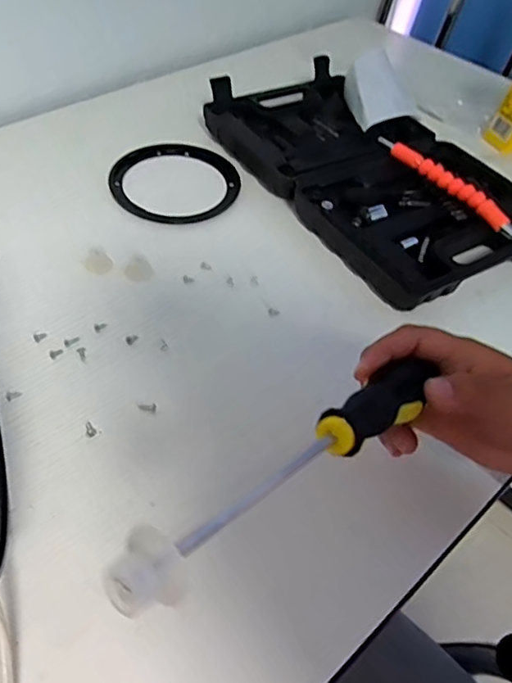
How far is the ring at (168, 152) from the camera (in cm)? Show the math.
Opposite edges: (107, 184), (240, 184)
Real size ≈ 13.8 cm
Size in the image = 240 - 107 = 133 px
Focal length ≈ 530 px
Depth = focal length × real size / size in the image = 530 × 13.8 / 133 = 55.0 cm
